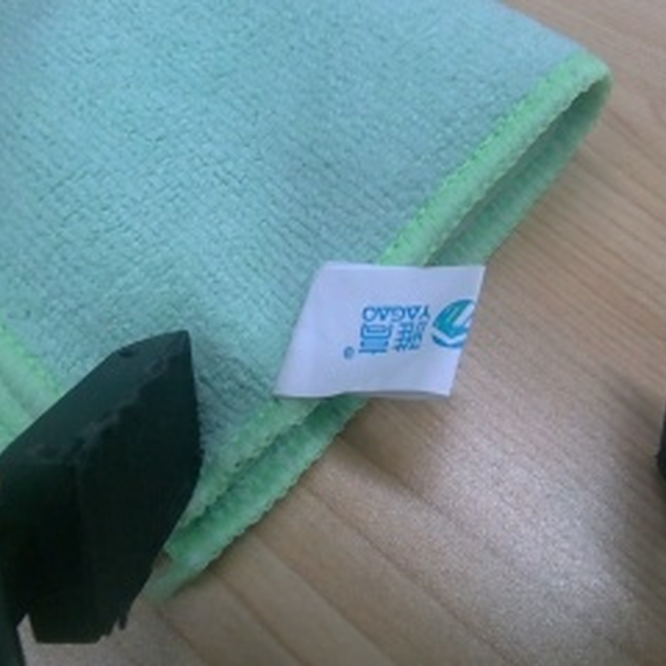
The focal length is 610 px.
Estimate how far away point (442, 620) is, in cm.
9.2
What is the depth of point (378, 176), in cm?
10.3
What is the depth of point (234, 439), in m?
0.086
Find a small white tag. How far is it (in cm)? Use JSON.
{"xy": [381, 328], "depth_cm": 8.1}
